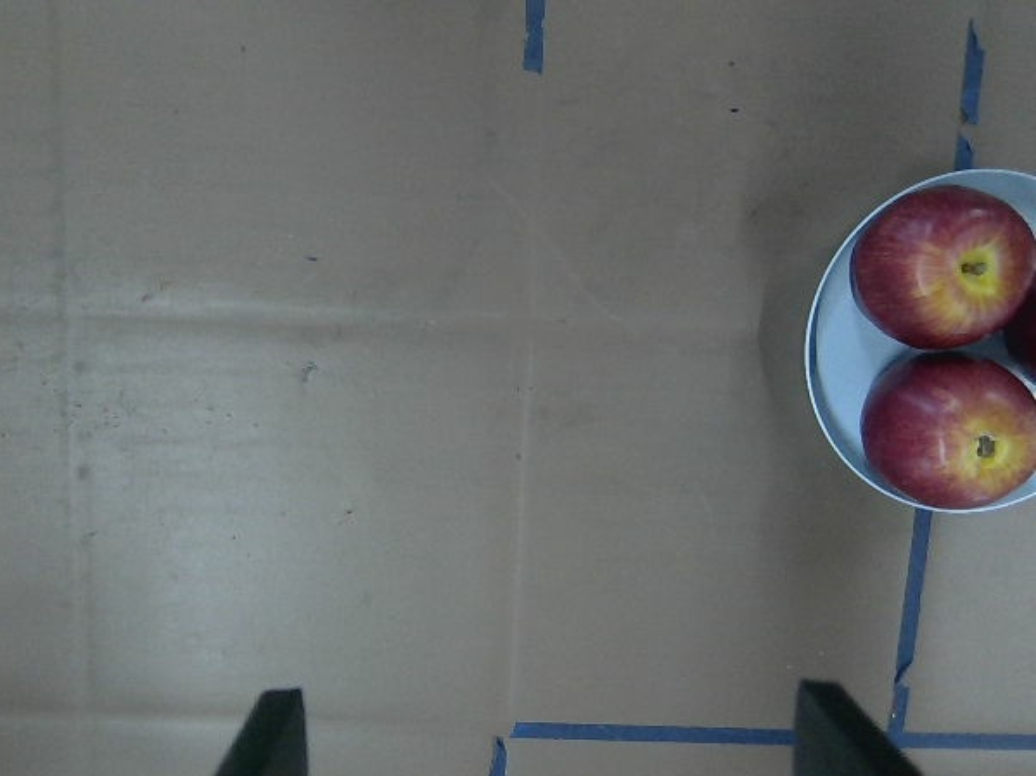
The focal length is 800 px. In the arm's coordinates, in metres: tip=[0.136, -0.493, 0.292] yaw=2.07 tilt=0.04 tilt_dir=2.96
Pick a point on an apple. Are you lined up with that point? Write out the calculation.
Apple: pixel (945, 260)
Going straight down, the gripper lands at: (499, 483)
Offset right in the image ≈ 0.204 m
Offset up in the image ≈ 0.110 m
Image right, in the arm's axes = (cos(yaw), sin(yaw)) = (cos(2.07), sin(2.07)) = (-0.479, 0.878)
Image up, in the arm's axes = (-sin(yaw), cos(yaw)) = (-0.878, -0.479)
Move = offset right × image right + offset up × image up = 0.204 × (-0.479, 0.878) + 0.110 × (-0.878, -0.479) = (-0.194, 0.126) m
Target = tip + move = (0.136, -0.493) + (-0.194, 0.126) = (-0.058, -0.367) m
Length of the move = √((-0.194)² + 0.126²) = 0.231 m
Lined up (within 0.02 m)? 0.231 ≥ 0.02, so no
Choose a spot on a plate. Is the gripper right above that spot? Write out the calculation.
Plate: pixel (850, 349)
Going straight down, the gripper lands at: (499, 483)
Offset right in the image ≈ 0.191 m
Offset up in the image ≈ 0.070 m
Image right, in the arm's axes = (cos(yaw), sin(yaw)) = (cos(2.07), sin(2.07)) = (-0.479, 0.878)
Image up, in the arm's axes = (-sin(yaw), cos(yaw)) = (-0.878, -0.479)
Move = offset right × image right + offset up × image up = 0.191 × (-0.479, 0.878) + 0.070 × (-0.878, -0.479) = (-0.153, 0.134) m
Target = tip + move = (0.136, -0.493) + (-0.153, 0.134) = (-0.017, -0.359) m
Length of the move = √((-0.153)² + 0.134²) = 0.203 m
Lined up (within 0.02 m)? 0.203 ≥ 0.02, so no
